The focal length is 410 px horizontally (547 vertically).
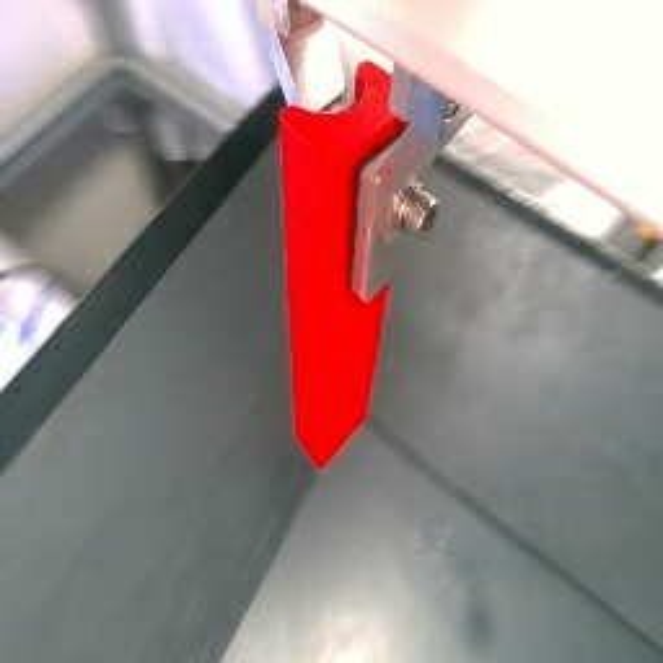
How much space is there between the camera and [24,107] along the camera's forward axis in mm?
636

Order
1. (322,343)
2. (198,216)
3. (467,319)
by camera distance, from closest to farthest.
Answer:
(322,343) → (198,216) → (467,319)

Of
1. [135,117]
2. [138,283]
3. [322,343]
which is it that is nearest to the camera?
[322,343]

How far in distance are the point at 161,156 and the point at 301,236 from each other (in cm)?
59.5

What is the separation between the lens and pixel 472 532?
40.4 centimetres

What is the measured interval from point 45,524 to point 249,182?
0.789 ft

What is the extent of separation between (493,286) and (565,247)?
6.4 centimetres

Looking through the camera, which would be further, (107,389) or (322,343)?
(107,389)

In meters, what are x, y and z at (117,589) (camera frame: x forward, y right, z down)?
(0.289, -0.148, 0.138)

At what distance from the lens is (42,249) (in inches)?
21.57

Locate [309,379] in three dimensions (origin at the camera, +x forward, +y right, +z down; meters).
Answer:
(0.184, -0.006, 0.015)

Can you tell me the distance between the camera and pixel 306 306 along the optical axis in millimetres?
158

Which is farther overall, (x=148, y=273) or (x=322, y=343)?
(x=148, y=273)

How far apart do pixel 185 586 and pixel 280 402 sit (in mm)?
138

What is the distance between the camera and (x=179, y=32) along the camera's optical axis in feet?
2.11

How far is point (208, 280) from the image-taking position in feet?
1.07

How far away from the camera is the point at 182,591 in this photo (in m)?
0.32

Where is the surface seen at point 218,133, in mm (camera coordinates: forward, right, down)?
(639, -166, -239)

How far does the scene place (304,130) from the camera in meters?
0.12

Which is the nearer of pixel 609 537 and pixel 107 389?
pixel 107 389

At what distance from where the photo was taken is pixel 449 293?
393 millimetres

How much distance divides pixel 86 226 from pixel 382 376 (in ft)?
1.48

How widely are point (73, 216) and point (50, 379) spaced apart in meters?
0.36
